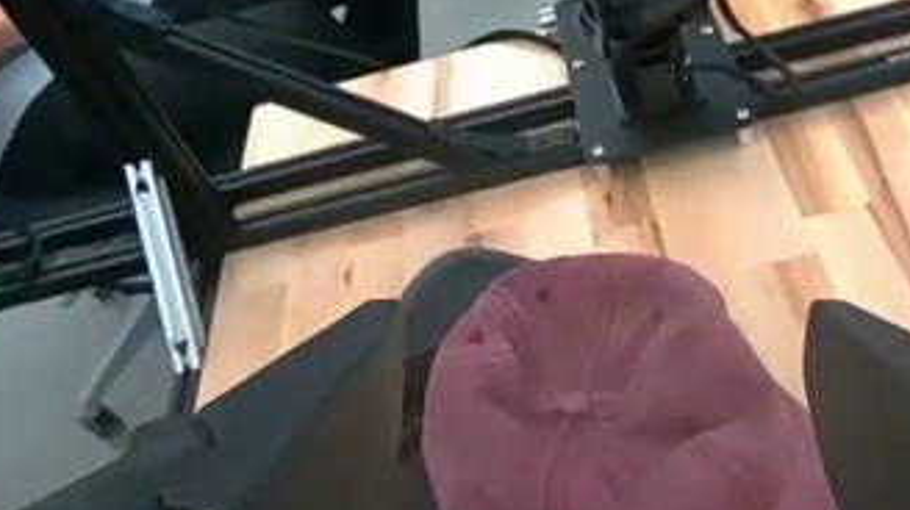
My fingers need to get to the maroon cap at (620, 433). Left or right, up or down, forward or back, by how much each in inches? Roughly is fine.
right: 1 inch; down: 9 inches; forward: 12 inches
